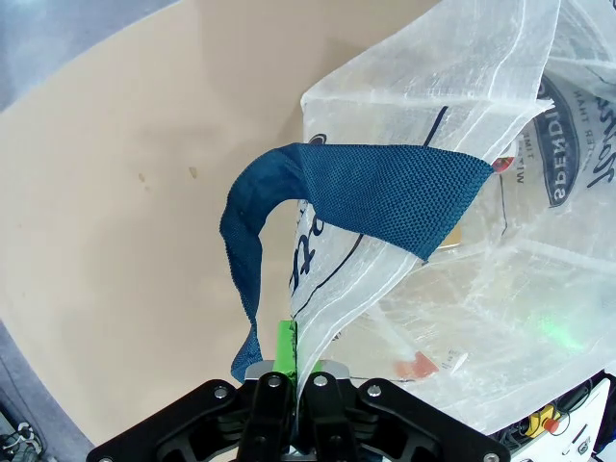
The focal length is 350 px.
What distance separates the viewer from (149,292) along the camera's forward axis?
361mm

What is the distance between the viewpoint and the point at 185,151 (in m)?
0.331

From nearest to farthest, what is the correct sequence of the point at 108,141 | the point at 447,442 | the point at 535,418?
1. the point at 447,442
2. the point at 108,141
3. the point at 535,418

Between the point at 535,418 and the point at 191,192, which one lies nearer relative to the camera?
the point at 191,192

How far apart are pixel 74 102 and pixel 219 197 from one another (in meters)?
0.208

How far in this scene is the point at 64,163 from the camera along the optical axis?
0.311 metres

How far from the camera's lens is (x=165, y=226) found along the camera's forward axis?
346 millimetres

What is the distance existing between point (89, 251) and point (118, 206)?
0.069 metres

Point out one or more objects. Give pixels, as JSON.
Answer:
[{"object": "navy strap", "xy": [346, 192]}]

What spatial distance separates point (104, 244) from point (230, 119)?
0.648 ft

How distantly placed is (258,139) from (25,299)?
1.216ft

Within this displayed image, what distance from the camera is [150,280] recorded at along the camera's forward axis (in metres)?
0.358

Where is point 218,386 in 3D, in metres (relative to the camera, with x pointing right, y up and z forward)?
(-0.030, -0.043, 0.100)

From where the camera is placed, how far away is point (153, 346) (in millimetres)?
380

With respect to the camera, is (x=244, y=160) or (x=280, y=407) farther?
(x=244, y=160)

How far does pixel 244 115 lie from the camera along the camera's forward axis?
0.331 m

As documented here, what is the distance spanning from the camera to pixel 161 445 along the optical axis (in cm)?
7.4

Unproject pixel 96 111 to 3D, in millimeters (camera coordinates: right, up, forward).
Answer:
(-235, 149, 304)
